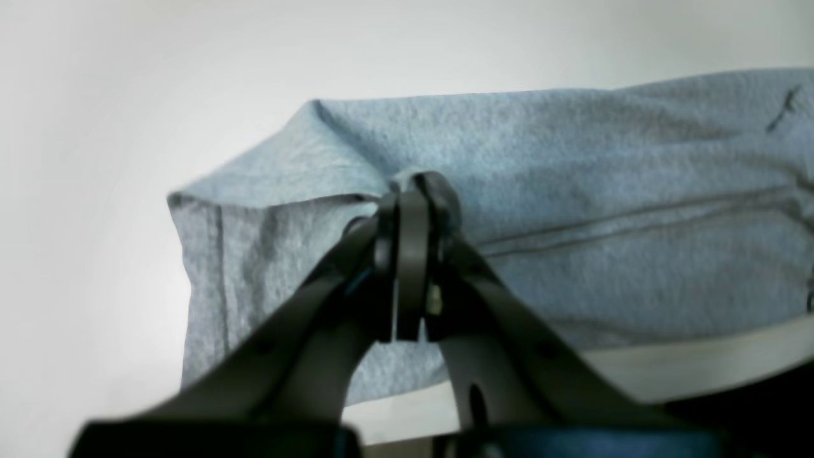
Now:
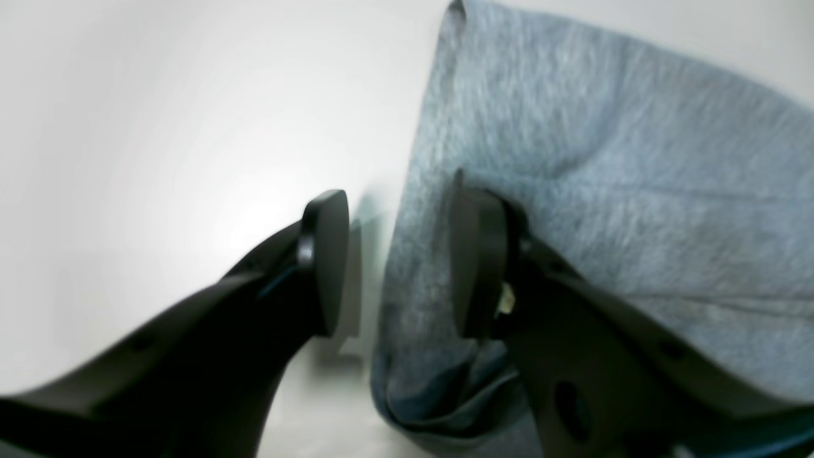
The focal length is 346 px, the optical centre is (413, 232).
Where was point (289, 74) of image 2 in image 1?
[78, 174]
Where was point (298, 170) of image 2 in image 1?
[101, 241]
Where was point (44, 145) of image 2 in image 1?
out of view
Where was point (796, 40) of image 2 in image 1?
[460, 58]
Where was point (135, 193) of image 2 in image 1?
out of view
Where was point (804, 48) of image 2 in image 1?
[467, 62]
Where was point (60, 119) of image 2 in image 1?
out of view
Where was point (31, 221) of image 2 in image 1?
out of view
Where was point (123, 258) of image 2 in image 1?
out of view
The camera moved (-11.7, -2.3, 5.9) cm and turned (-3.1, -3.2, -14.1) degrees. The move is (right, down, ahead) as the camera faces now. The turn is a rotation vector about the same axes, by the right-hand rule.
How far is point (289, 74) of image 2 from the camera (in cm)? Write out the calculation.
Match in image 1: (78, 174)
Lens distortion: small
Corrected for the turn = (78, 174) rotated by (3.1, 3.2, 14.1) degrees = (134, 83)
Disparity in x = 134 - 289 = -155 px
Pixels from centre = 134 - 413 = -279 px
Depth = (focal length × move right - pixels from centre × move ahead) / disparity = (346 × (-11.7) - (-279) × 5.9) / (-155) = (-4048.2 - (-1646.1)) / (-155) = -2402.1 / (-155) = 15.5 cm
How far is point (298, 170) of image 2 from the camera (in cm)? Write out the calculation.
Match in image 1: (101, 241)
Lens distortion: small
Corrected for the turn = (101, 241) rotated by (3.1, 3.2, 14.1) degrees = (142, 152)
Disparity in x = 142 - 298 = -156 px
Pixels from centre = 142 - 413 = -271 px
Depth = (focal length × move right - pixels from centre × move ahead) / disparity = (346 × (-11.7) - (-271) × 5.9) / (-156) = (-4048.2 - (-1598.9)) / (-156) = -2449.3 / (-156) = 15.7 cm
